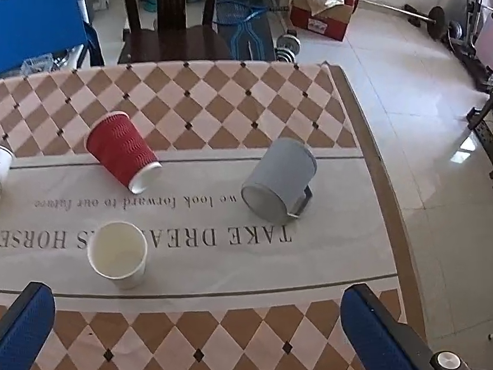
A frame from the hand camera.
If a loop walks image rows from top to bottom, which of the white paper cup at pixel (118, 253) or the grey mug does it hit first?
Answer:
the grey mug
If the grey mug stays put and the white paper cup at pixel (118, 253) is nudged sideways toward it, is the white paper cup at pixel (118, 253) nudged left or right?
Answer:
right
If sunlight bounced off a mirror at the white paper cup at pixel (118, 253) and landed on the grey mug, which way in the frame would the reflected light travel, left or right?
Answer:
right
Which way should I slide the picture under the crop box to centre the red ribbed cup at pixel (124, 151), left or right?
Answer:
right
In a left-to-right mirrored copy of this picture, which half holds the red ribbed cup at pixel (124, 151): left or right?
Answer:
right
